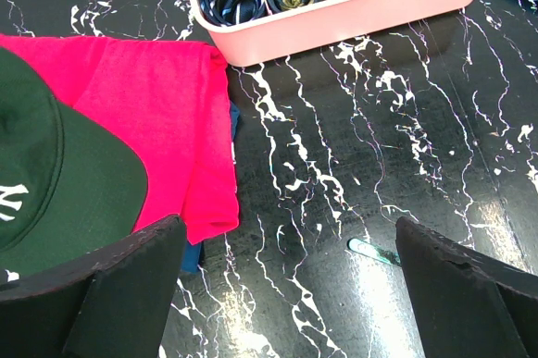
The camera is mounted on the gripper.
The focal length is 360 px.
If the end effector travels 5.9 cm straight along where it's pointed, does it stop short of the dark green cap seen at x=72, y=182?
Yes.
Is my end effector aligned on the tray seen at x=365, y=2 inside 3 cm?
No.
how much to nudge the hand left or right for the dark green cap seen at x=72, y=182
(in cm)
Left 19.2 cm.
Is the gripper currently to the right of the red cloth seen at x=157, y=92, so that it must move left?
Yes.
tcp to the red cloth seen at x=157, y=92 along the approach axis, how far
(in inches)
Approx. 7.9 in.
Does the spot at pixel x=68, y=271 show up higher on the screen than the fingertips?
No.
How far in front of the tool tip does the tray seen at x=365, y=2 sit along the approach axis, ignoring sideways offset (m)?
Approx. 0.249 m.
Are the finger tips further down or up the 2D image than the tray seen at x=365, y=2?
Down.
